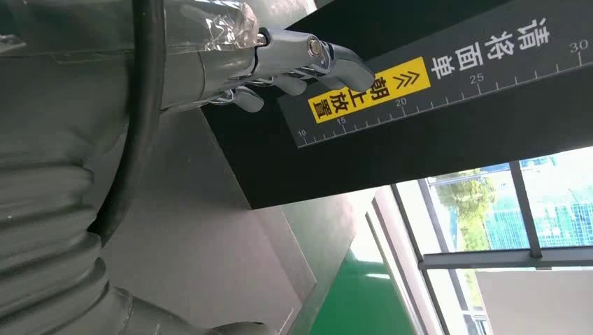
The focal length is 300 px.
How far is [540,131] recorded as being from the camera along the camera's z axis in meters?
0.18

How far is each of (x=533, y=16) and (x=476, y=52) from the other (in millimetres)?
30

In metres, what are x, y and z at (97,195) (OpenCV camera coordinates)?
(-0.136, 0.017, 0.203)

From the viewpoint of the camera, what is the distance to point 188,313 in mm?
238

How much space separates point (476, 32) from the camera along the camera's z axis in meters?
0.18

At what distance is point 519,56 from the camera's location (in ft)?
0.57

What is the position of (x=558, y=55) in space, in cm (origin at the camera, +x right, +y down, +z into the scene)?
(14.5, -6.4, 16.6)

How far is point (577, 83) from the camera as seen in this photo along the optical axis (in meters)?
0.17

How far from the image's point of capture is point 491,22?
17.3cm

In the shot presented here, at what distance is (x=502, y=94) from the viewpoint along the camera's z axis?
185mm

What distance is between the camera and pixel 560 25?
161 mm

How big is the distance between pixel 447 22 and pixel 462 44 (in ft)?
0.05

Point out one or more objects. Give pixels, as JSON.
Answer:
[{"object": "yellow label", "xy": [370, 91]}]
